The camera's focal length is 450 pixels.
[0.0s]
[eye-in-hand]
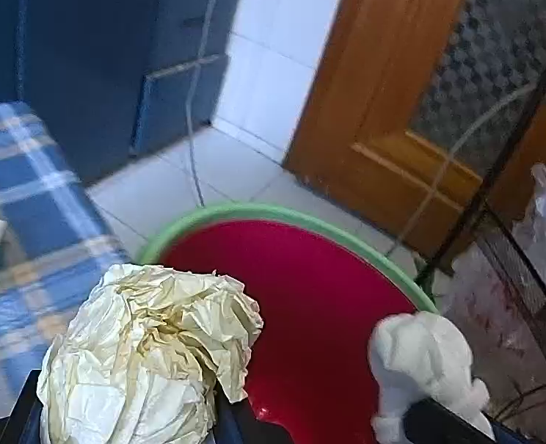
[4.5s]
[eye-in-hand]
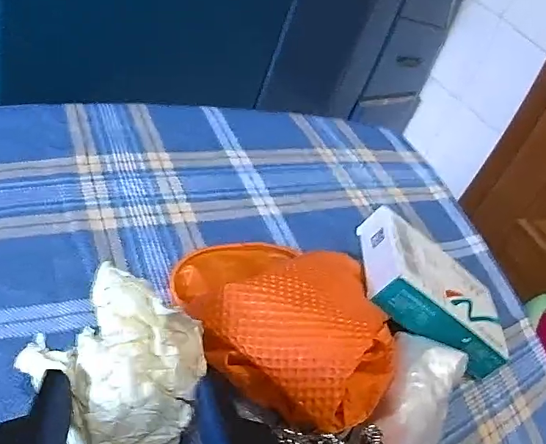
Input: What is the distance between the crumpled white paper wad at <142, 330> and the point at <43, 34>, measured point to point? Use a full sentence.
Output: Going straight from the crumpled white paper wad at <142, 330> to the point at <43, 34> covers 16.9in.
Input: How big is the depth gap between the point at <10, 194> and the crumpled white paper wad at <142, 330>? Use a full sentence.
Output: How much farther the point at <10, 194> is than the crumpled white paper wad at <142, 330> from the camera: 3.0in.
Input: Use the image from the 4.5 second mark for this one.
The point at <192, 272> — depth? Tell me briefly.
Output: From the lens, the point at <192, 272> is about 6.7in away.
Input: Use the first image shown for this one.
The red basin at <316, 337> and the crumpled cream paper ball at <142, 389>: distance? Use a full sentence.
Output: The actual distance between the red basin at <316, 337> and the crumpled cream paper ball at <142, 389> is close to 14.2in.
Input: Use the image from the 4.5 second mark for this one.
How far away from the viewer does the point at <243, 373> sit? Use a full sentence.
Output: Relative to the camera, the point at <243, 373> sits at a depth of 5.6in.
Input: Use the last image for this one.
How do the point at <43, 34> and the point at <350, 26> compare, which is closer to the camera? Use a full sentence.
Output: Measured from the camera, the closer of the point at <43, 34> and the point at <350, 26> is the point at <43, 34>.
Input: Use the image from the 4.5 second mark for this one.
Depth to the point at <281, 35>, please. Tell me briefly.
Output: From the lens, the point at <281, 35> is about 27.6in away.
